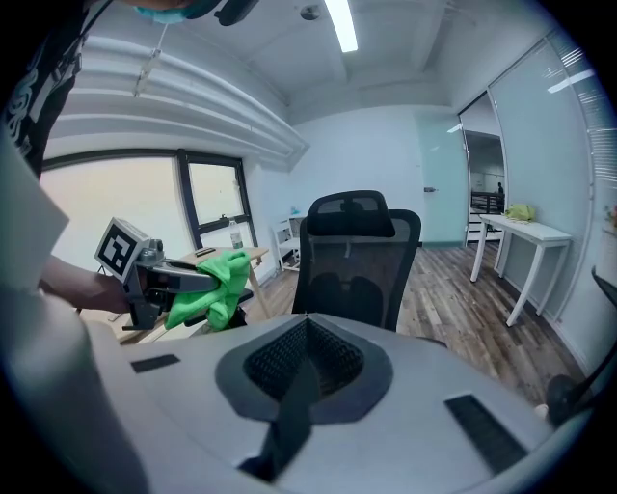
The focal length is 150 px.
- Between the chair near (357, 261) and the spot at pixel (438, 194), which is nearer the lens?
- The chair near (357, 261) is closer to the camera.
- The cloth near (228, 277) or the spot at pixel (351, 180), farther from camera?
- The spot at pixel (351, 180), it's more distant.
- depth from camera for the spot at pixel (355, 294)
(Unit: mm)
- The depth is 527 millimetres.
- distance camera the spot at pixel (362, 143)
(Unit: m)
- Around 2.131 metres.
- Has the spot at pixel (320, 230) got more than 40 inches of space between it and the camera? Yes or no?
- No
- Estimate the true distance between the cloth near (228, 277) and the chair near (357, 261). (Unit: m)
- They're about 0.469 metres apart.
